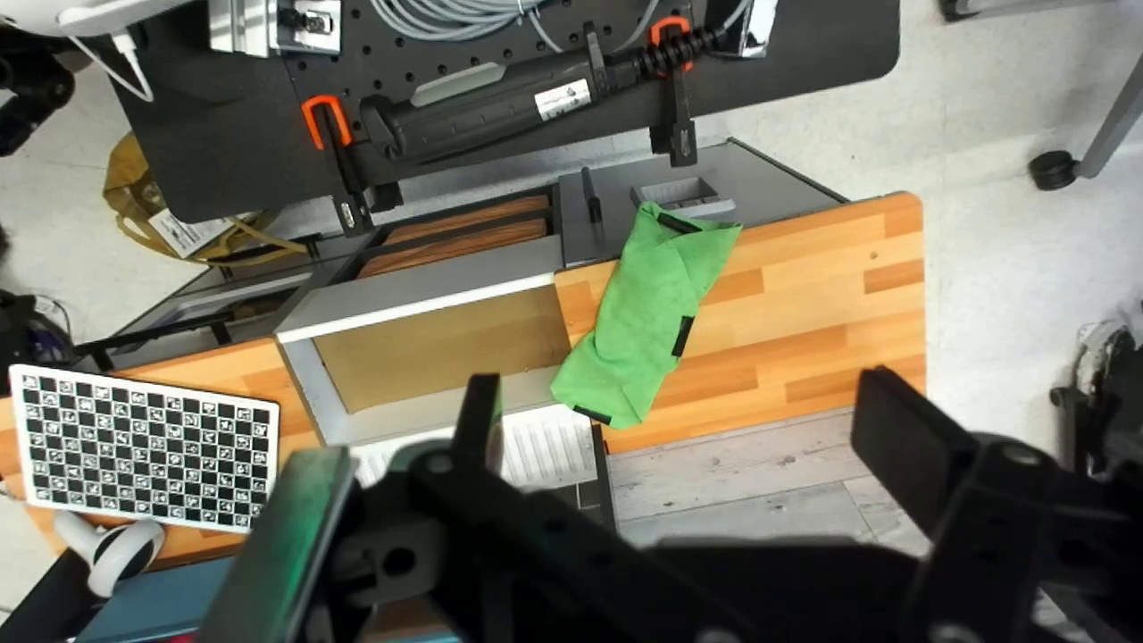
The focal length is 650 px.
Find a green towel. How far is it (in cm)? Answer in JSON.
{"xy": [644, 313], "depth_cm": 72.1}
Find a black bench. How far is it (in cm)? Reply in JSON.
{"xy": [224, 170], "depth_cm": 60.8}
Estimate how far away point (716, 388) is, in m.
0.769
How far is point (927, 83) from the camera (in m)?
1.175
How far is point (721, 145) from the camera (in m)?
1.134
